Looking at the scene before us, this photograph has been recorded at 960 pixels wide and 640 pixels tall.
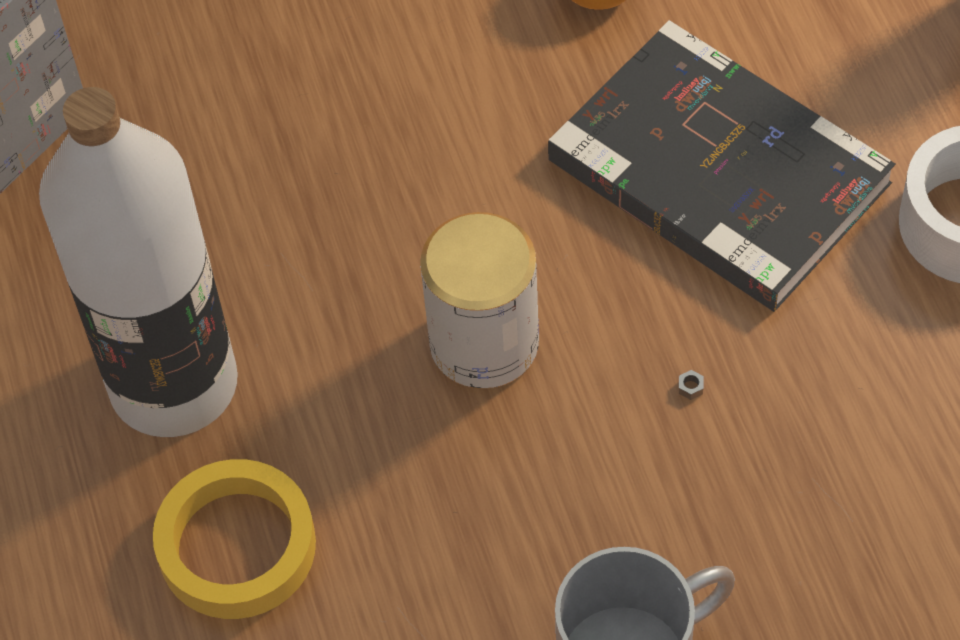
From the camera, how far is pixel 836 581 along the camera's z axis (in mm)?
1503

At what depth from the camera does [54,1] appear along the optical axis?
5.284 feet

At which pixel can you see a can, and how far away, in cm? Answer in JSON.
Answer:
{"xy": [481, 299], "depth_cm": 149.3}

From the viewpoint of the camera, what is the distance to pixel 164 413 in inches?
60.96

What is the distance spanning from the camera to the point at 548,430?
61.71 inches

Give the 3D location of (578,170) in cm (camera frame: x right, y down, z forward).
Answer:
(6.9, -10.5, 165.9)

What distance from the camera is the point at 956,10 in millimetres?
1733

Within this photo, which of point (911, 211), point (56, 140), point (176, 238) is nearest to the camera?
point (176, 238)

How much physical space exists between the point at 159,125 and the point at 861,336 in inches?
20.65

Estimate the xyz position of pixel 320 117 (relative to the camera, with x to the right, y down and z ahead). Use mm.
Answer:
(-115, -146, 1706)

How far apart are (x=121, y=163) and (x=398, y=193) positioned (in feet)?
1.15

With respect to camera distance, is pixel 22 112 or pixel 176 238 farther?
pixel 22 112

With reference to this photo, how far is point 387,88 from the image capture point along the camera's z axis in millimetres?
1717

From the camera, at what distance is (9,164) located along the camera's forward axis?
1672mm

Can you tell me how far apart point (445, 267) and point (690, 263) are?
8.19 inches

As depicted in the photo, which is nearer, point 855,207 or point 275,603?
point 275,603

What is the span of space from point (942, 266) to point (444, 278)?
35.2cm

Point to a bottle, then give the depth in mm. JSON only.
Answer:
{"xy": [138, 269], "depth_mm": 1400}

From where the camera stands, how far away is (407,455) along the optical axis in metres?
1.56
